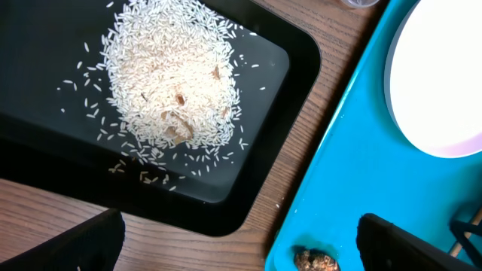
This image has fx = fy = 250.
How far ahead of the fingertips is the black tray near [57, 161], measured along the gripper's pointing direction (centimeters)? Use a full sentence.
The forward distance from the fingertips along the gripper's axis to the black tray near [57, 161] is 10.5 cm.
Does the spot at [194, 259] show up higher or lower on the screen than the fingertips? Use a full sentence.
The spot at [194, 259] is lower in the picture.
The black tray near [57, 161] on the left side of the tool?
Yes.
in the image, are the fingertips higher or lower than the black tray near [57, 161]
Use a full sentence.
The fingertips are lower in the image.
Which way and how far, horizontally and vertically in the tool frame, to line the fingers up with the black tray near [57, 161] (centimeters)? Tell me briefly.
Go 15.7 cm to the left and 3.9 cm down.
